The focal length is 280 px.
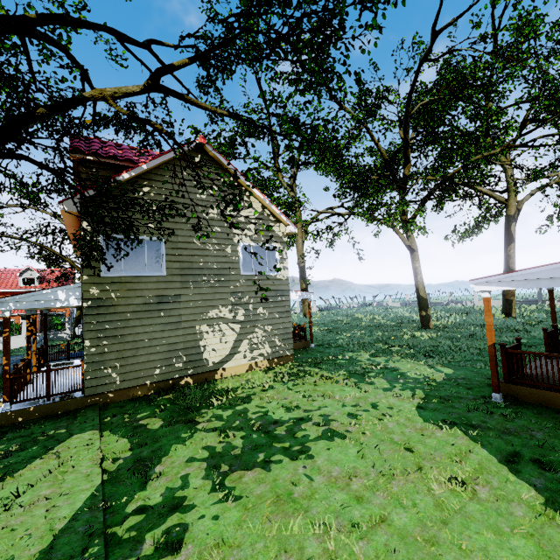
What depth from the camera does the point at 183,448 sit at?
590cm

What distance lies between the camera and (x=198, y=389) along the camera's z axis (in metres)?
9.70

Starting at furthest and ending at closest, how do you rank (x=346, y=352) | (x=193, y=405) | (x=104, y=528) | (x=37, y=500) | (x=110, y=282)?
1. (x=346, y=352)
2. (x=110, y=282)
3. (x=193, y=405)
4. (x=37, y=500)
5. (x=104, y=528)

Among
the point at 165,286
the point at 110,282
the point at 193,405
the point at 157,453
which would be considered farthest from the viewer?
the point at 165,286

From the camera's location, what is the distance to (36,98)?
24.8 feet

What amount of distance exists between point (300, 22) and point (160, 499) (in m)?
7.96

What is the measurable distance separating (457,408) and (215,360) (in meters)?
8.03

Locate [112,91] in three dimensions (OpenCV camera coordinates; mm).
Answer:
(-2726, -3067, 4555)

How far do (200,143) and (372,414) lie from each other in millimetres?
7317

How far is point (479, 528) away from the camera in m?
3.52

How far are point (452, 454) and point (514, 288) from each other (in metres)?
4.34

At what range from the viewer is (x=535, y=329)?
683 inches

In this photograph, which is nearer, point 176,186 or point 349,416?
point 349,416

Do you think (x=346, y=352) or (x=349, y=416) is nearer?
(x=349, y=416)

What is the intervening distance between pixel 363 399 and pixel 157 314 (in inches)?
291

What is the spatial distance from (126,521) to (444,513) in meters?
4.42

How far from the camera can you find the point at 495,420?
246 inches

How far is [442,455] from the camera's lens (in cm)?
509

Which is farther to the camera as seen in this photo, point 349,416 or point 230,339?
point 230,339

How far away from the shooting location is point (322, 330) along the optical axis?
2364 cm

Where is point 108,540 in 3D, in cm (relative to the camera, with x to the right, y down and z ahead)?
(-218, 330, 355)

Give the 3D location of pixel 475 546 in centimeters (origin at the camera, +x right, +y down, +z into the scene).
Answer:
(229, 311, 327)

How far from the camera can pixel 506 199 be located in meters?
23.1
